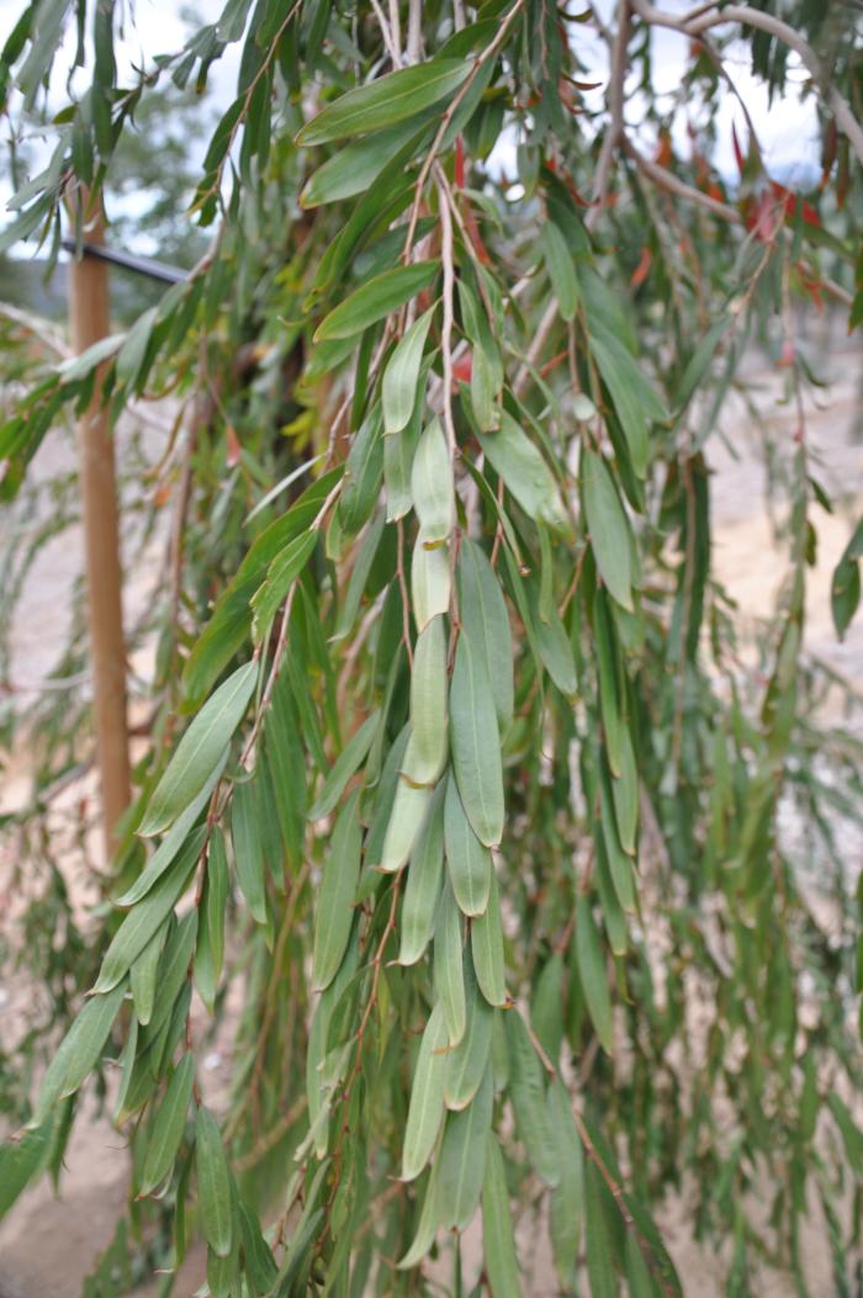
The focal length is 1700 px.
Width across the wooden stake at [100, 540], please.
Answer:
5.3cm.
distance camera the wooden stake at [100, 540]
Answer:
283.4cm.
